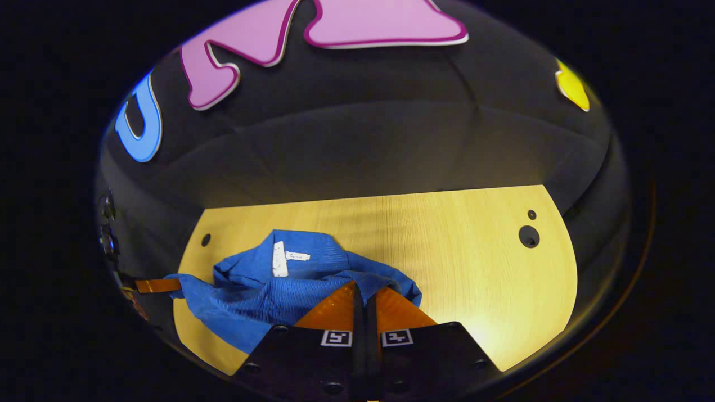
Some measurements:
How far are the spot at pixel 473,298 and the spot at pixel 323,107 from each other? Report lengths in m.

0.372

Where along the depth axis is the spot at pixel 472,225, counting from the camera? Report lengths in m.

0.288

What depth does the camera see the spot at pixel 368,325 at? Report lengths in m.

0.071

